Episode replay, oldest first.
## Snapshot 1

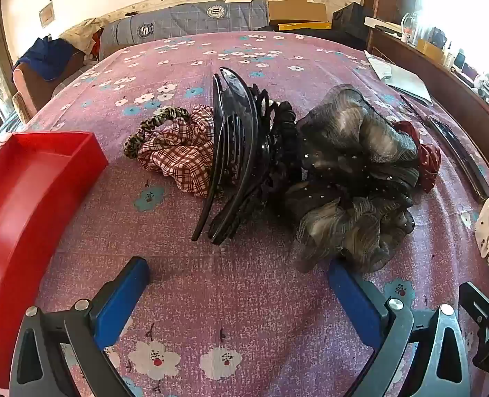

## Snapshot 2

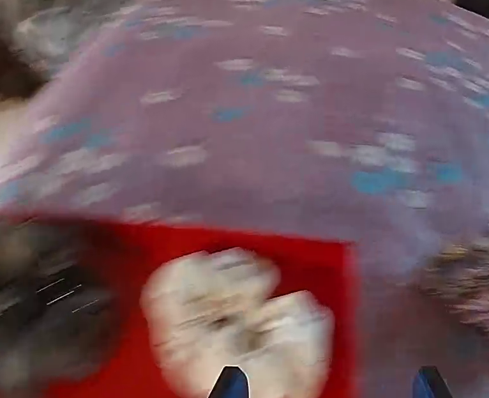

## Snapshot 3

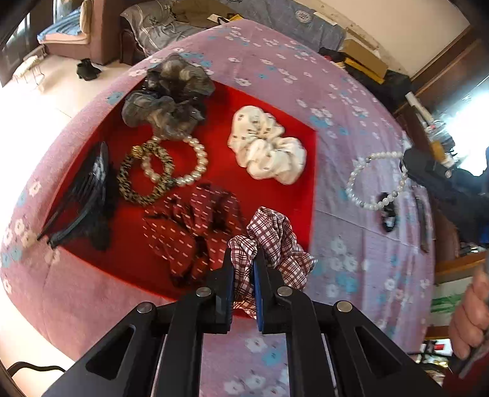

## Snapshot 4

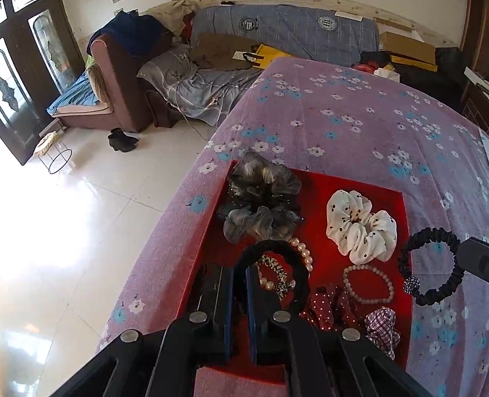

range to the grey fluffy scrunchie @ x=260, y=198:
240 millimeters
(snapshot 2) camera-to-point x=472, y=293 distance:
214 millimeters
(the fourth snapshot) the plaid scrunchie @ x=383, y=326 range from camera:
138 millimeters
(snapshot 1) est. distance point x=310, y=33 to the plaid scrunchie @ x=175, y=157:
1234 millimeters
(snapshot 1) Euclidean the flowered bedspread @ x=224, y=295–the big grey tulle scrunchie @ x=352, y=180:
91 millimeters
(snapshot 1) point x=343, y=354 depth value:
81 millimeters
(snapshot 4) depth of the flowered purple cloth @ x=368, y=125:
383 millimeters
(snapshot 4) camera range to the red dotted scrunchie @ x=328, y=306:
174 millimeters
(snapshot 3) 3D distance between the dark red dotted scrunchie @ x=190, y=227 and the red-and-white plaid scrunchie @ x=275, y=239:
66 millimeters
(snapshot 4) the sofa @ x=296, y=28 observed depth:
1207 millimeters
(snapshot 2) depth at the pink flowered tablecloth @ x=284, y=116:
334 millimeters
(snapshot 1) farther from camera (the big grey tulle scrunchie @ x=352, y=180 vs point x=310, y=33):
point x=310, y=33
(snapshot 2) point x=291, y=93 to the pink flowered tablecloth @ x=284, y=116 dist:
35 millimeters
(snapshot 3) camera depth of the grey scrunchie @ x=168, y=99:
163 millimeters
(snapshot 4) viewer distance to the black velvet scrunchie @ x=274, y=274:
217 millimeters
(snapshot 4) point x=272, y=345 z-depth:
66 millimeters
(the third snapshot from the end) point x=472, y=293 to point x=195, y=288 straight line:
171 millimeters
